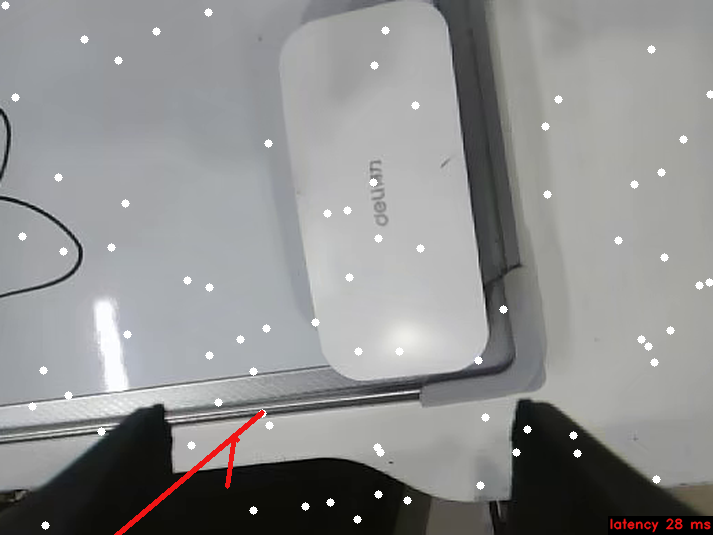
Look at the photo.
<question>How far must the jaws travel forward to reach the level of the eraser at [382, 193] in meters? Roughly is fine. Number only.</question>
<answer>0.13</answer>
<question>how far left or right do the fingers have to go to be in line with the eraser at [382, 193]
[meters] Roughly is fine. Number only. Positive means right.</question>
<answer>0.02</answer>
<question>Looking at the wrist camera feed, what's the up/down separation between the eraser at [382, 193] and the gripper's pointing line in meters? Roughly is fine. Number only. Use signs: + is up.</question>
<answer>0.01</answer>
